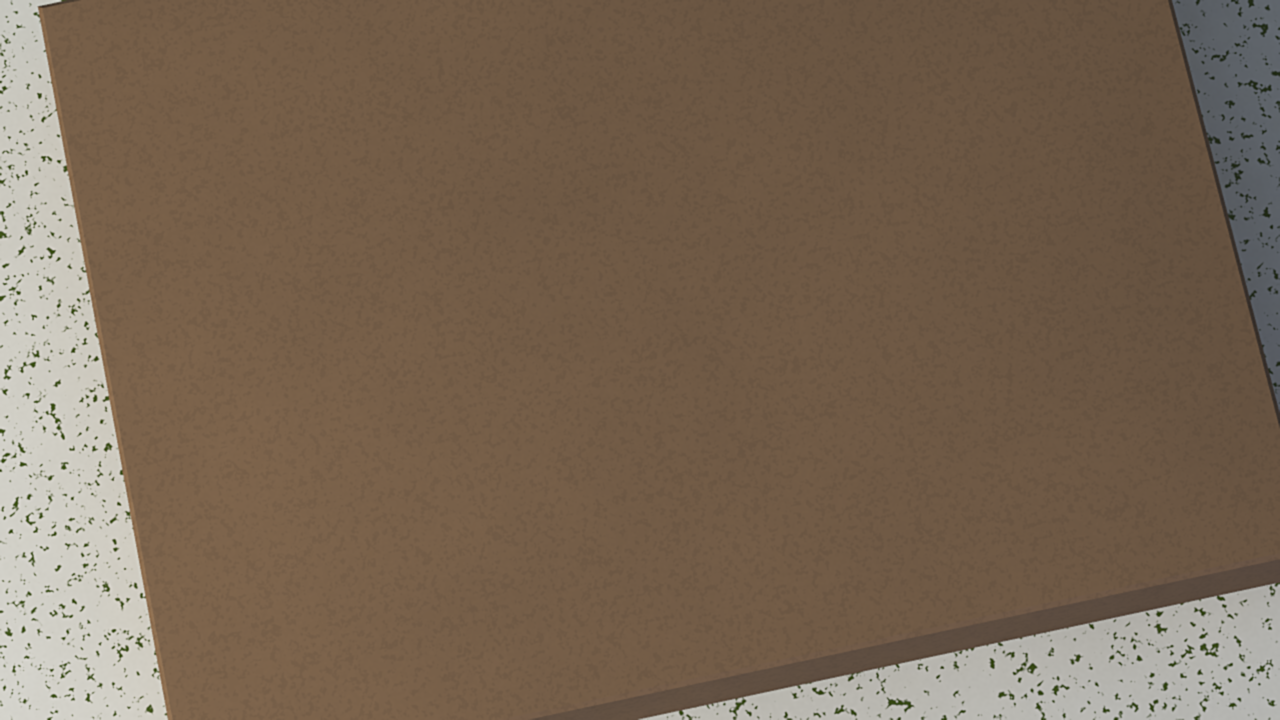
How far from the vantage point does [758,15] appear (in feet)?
1.817

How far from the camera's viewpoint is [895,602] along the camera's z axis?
0.532 m

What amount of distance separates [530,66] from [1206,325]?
0.370 feet

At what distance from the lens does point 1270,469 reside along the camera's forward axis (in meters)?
0.536

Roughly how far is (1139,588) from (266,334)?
139 mm

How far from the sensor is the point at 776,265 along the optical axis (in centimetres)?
54.5

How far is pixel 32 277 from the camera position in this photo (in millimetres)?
575

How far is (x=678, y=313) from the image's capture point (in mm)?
543

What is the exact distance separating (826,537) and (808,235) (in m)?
0.048

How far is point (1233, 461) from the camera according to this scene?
1.761ft

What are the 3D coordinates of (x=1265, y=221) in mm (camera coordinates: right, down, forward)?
(102, -23, 575)

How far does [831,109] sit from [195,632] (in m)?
0.128

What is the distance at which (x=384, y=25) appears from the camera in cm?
55.4

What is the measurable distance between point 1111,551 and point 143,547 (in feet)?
0.484

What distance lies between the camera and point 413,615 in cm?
53.3

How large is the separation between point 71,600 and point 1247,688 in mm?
188

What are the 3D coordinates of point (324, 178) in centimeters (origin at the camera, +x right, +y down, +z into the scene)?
(-4.9, -2.8, 54.9)

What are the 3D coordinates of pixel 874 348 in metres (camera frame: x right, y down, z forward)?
(0.036, -0.002, 0.541)
